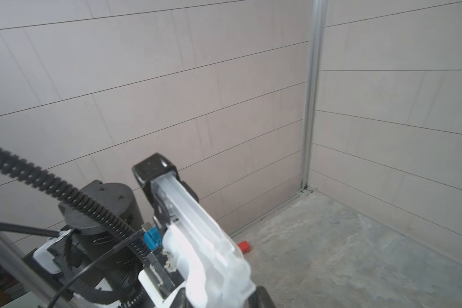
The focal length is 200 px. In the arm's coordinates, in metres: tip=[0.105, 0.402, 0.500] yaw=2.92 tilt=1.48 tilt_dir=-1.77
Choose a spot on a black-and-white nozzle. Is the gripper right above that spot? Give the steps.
Black-and-white nozzle: at (206, 250)
Spot straight below the gripper: (221, 296)
Gap right in the picture ≈ -0.001 m
Gap up in the picture ≈ -0.002 m
Picture right, in the arm's axes = (cos(yaw), sin(yaw)) = (cos(2.92), sin(2.92)) = (-0.976, 0.220)
Picture up, in the arm's axes = (-sin(yaw), cos(yaw)) = (-0.220, -0.976)
Move = gap right · picture right + gap up · picture up = -0.001 · (-0.976, 0.220) + (-0.002) · (-0.220, -0.976) = (0.001, 0.002) m
New position = tip + move = (0.105, 0.402) + (0.001, 0.002) = (0.106, 0.404) m
Length of the move = √(0.001² + 0.002²) = 0.002 m
Lined up (within 0.02 m)? 0.002 < 0.02, so yes
